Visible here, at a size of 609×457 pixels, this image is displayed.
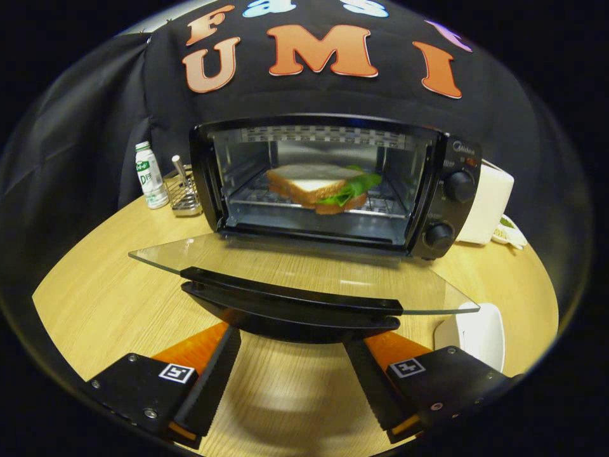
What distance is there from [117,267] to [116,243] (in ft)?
0.343

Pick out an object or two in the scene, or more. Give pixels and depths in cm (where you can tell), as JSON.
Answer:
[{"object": "wire rack", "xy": [184, 193]}, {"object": "small white bottle", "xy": [150, 176], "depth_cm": 35.7}, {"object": "table", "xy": [96, 298]}, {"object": "black toaster oven", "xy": [448, 190], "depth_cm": 17.3}, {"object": "white appliance", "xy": [486, 204]}, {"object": "white plate", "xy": [476, 333]}]

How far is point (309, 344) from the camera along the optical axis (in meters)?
0.163

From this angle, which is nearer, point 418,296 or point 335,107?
point 418,296

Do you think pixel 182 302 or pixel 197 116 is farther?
pixel 197 116

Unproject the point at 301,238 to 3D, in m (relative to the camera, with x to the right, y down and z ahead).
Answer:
(-0.003, 0.015, 0.253)

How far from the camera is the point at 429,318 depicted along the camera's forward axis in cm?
17.9

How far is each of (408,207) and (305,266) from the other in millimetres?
153

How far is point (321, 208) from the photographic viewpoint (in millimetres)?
231

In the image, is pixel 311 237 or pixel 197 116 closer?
pixel 311 237

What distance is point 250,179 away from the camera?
0.319 metres

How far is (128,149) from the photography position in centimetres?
59.6

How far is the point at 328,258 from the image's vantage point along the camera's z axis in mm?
269

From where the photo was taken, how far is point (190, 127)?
64.4 centimetres

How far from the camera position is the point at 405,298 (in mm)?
206

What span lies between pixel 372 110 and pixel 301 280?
59.1 centimetres

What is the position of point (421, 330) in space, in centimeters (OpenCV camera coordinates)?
(12.8, 12.0, 16.9)

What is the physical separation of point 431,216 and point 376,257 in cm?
10.2
